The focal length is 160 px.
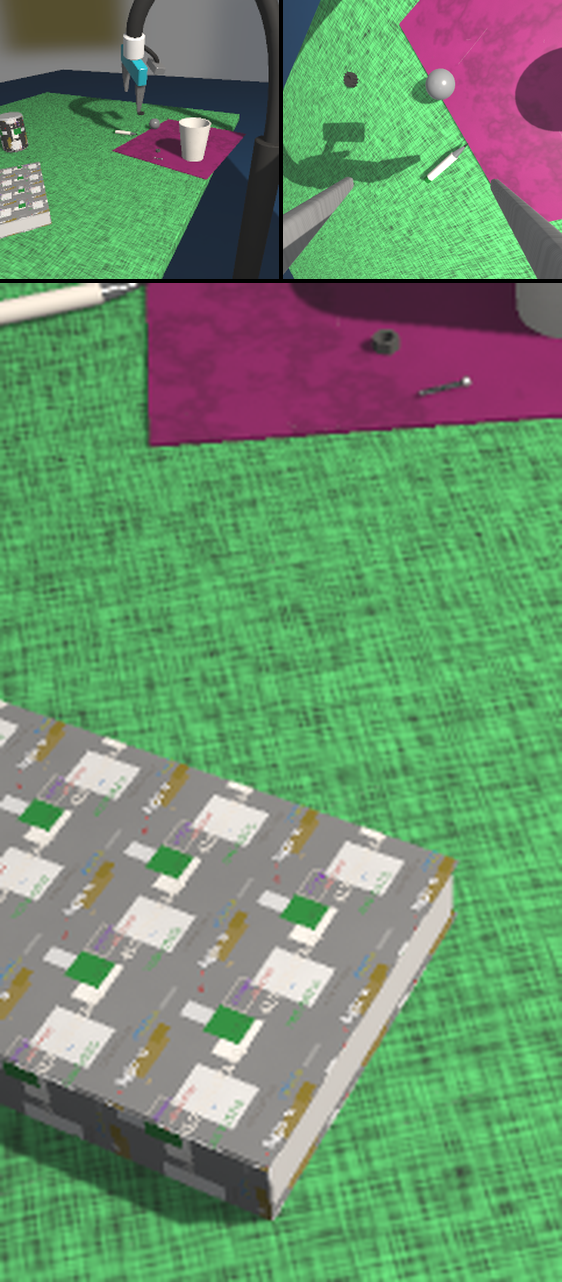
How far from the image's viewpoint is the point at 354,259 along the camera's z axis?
1.310ft

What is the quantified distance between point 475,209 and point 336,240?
395 mm

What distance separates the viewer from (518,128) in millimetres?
190

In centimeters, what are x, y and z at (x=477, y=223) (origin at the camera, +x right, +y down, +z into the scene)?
(8.6, 13.0, 23.6)

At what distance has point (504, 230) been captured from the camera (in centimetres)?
21.8

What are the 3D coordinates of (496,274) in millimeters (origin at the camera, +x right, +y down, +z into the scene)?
(115, 209, 234)

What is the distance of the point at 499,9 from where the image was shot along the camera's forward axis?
0.181 m

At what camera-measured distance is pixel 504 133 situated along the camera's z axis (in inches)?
7.78

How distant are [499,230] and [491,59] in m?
0.239

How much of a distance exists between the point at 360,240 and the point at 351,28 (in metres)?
0.450

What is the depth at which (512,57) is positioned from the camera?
181 mm

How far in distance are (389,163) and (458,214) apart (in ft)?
0.497

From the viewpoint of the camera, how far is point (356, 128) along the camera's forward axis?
0.327 meters

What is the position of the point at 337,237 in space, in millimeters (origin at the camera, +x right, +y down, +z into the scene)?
(-219, 257, 419)

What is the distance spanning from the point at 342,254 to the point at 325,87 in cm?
42.2

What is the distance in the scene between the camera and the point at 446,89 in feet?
0.631

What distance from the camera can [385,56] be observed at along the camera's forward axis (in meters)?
0.268

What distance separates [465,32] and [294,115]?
45.1 centimetres
